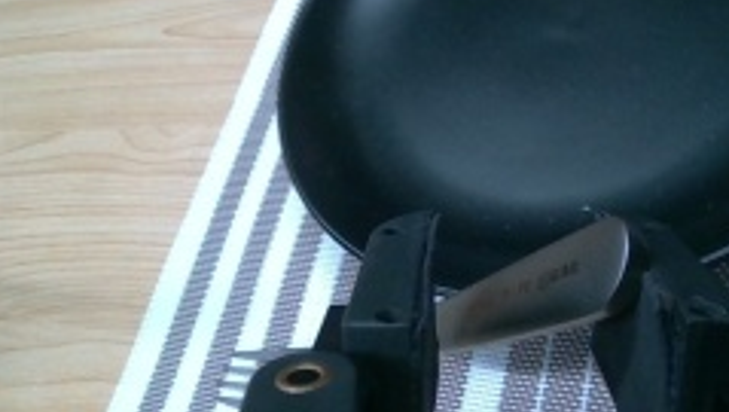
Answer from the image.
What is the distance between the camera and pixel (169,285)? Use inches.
10.8
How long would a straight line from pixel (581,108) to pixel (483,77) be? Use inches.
1.6
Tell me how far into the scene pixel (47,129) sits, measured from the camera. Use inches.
14.5
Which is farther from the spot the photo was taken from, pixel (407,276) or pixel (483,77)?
pixel (483,77)
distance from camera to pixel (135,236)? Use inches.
11.7
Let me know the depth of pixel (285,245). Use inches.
10.0
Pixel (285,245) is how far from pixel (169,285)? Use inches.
2.1
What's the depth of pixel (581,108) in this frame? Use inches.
8.3
